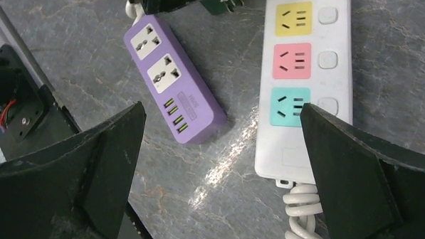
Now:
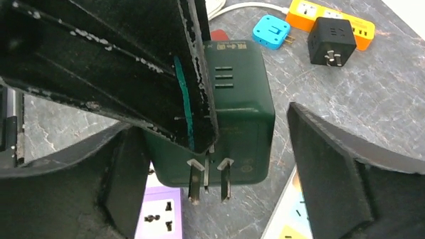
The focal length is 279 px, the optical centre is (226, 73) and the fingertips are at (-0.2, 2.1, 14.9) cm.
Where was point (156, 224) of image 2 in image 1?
[165, 78]
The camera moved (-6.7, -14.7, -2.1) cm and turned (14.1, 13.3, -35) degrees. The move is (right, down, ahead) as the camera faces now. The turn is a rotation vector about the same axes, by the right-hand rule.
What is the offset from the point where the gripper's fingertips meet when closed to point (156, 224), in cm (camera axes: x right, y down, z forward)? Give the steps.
In image 1: (165, 78)
Lens distortion: small
Without the rotation = (165, 78) rotated by (-14.1, -13.3, 35) degrees = (82, 86)
Disparity in y = 86 - 224 = -138 px
Pixels from centre = 86 - 73 = 13 px
Depth = (focal length · move down - pixels from centre · move ahead) / disparity = (279 · (-14.7) - 13 · (-2.1)) / (-138) = (-4101.3 - (-27.3)) / (-138) = -4074 / (-138) = 29.5 cm
Right of the camera ≈ -7.4 cm
Down from the camera ≈ 16.2 cm
Offset = (right, down, depth) - fingertips = (-7.4, 16.2, 29.5) - (-0.2, 2.1, 14.9) = (-7.2, 14.1, 14.6) cm
Would the fingertips close on that exact spot? no
